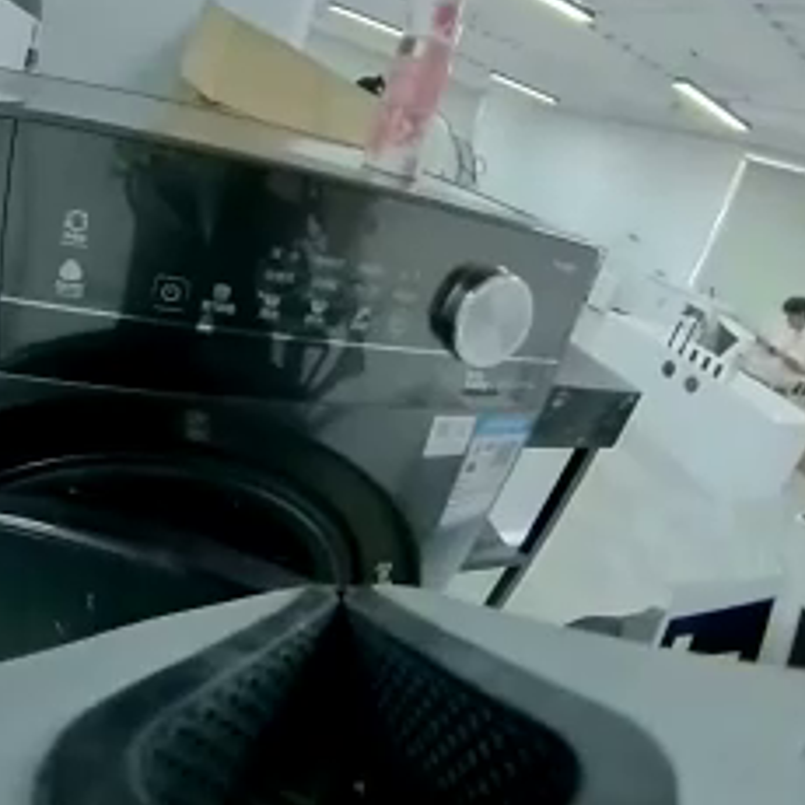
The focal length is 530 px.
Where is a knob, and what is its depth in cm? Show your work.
Location: (481, 316)
Edges: (449, 348), (519, 278)
Apparent span = sqrt((519 - 449)**2 + (348 - 278)**2) = 99 px
Actual span ~ 6.3 cm
Depth = focal length * actual span / apparent span = 530 * 6.3 / 99 = 33.7 cm
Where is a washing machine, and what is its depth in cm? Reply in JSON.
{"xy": [61, 358], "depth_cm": 26.2}
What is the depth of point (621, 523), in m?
2.185
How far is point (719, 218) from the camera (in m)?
4.860
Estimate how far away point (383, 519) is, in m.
0.398
